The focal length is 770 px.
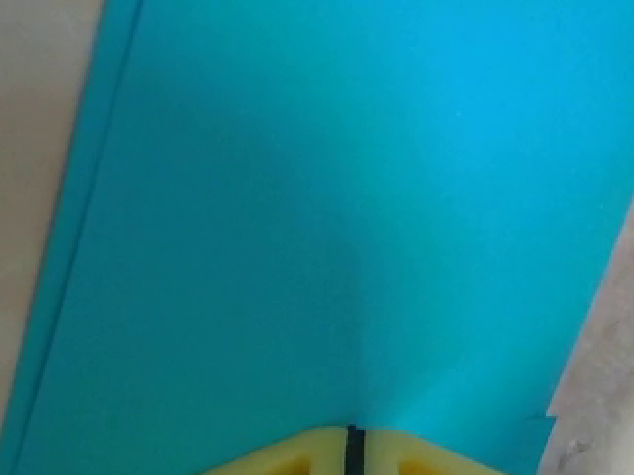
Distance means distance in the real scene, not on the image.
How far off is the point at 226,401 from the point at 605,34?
70 mm

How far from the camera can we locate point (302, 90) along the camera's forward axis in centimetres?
6.9

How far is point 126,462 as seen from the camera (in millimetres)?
72

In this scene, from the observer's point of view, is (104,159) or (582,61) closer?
(104,159)

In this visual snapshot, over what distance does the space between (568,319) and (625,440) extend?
7.2cm

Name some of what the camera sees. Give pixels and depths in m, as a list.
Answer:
- sheet [400,63]: 0.076 m

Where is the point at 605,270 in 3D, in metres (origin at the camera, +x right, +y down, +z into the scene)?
(0.052, 0.006, 0.136)

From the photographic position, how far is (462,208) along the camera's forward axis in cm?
9.4

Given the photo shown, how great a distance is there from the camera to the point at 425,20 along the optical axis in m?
0.08

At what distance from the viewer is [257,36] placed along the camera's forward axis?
6.3 centimetres

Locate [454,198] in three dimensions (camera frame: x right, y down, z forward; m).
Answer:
(0.017, -0.005, 0.092)

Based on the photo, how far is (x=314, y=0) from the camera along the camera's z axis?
0.07 m

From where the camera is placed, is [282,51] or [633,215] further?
[633,215]

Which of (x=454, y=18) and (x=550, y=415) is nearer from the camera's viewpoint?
(x=454, y=18)

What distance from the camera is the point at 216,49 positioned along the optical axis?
2.40 inches

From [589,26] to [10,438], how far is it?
0.270 feet

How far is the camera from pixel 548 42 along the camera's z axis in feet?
0.31
